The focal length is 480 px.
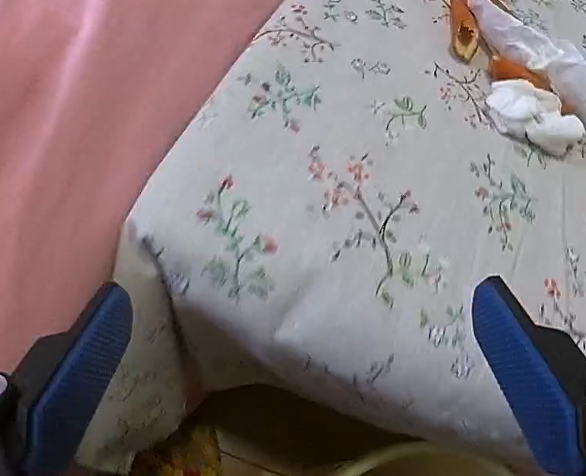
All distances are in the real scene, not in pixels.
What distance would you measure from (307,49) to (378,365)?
0.555 ft

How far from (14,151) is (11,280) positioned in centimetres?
5.1

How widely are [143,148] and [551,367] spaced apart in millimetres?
180

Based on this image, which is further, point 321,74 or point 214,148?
point 321,74

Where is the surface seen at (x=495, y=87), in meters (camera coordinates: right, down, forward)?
(0.121, -0.086, 0.254)

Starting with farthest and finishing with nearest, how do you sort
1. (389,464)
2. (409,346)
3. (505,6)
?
(389,464), (505,6), (409,346)

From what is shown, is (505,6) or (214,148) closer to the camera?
(214,148)

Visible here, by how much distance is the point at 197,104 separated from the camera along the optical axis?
0.221 meters

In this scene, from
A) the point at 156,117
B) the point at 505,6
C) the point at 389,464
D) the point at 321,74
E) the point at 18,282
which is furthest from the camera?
the point at 389,464

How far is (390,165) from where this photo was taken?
0.740ft

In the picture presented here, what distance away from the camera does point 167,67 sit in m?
0.214

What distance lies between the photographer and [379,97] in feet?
0.801

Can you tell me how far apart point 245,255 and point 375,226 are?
2.35 inches

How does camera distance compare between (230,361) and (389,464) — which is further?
(389,464)

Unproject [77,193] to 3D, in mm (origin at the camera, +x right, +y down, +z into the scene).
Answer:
(-88, -16, 180)

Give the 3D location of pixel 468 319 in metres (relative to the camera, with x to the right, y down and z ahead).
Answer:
(0.076, 0.037, 0.196)

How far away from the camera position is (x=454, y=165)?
0.235 m

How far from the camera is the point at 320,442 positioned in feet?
1.832

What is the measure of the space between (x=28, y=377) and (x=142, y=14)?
0.188 meters

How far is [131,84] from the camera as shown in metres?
0.200

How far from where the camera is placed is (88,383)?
3.50 inches

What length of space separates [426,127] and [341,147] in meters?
0.054

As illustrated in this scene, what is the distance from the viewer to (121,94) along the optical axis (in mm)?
197
